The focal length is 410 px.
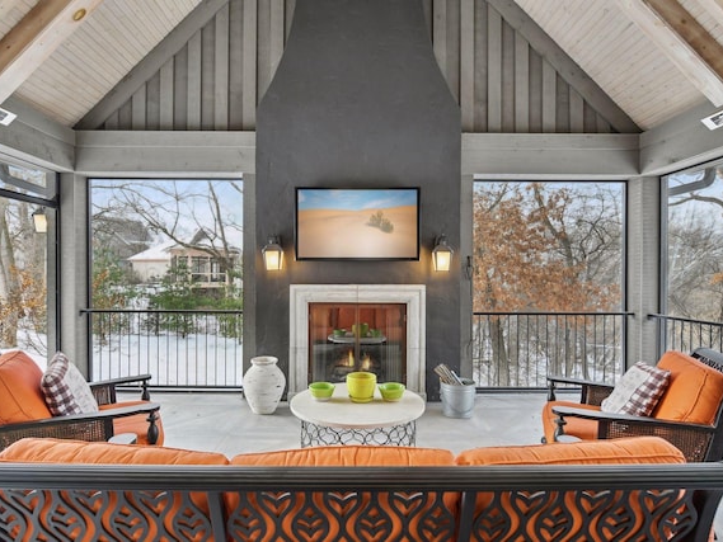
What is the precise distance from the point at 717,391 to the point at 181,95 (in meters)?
5.14

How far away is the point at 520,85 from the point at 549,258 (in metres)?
1.97

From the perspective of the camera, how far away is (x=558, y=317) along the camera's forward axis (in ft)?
15.9

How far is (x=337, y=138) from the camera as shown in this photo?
4283 mm

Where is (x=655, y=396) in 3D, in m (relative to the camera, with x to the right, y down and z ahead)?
(1.63, 0.70, 2.34)

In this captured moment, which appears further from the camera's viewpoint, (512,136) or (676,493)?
(512,136)

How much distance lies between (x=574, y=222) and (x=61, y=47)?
5503 mm

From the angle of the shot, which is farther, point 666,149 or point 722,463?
point 666,149

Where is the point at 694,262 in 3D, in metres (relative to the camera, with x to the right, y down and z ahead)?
(3.33, -0.09, 4.21)

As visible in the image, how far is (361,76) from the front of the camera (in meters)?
4.27

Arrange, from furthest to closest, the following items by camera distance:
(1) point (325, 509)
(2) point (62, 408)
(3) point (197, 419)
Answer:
1. (3) point (197, 419)
2. (2) point (62, 408)
3. (1) point (325, 509)

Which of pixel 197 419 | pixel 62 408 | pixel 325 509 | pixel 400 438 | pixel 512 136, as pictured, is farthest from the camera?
pixel 512 136

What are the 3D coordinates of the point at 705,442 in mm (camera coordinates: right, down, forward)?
(1705, 851, 2085)

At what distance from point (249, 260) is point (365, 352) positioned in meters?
1.61

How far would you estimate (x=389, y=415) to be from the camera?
2513mm

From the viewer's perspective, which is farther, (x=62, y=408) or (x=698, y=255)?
(x=698, y=255)

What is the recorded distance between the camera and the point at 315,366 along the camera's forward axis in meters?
4.30

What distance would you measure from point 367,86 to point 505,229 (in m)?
2.20

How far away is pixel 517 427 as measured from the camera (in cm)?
372

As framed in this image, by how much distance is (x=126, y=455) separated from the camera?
1.12m

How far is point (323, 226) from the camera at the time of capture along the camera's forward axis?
424 centimetres

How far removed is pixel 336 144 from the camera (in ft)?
14.1

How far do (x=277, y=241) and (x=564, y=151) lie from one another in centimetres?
332
